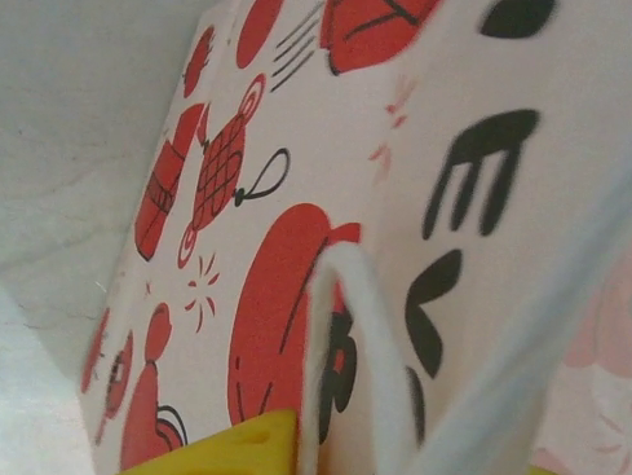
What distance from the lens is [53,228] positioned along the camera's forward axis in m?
0.248

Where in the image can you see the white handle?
[367, 346]

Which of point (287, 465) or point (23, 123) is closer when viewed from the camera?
point (287, 465)

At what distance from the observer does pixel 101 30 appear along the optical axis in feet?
0.809

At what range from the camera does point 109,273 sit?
0.264 m

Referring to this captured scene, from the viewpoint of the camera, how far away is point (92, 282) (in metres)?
0.260

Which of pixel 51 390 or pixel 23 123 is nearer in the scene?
pixel 23 123

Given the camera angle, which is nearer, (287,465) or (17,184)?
(287,465)

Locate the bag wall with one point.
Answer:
(459, 127)

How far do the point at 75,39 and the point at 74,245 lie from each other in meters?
0.099

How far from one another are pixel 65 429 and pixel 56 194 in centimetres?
12.2

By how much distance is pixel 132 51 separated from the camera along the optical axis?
25.5 cm

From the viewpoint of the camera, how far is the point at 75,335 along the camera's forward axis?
0.259 m

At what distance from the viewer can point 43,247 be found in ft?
0.809

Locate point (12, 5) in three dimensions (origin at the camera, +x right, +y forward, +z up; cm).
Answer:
(-13.6, 22.8, 10.4)

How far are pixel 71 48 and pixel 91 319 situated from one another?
0.133 metres

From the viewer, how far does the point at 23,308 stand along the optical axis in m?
0.246

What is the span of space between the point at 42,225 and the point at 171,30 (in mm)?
118

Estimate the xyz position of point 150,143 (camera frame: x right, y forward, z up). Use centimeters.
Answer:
(-8.6, 26.5, 4.9)
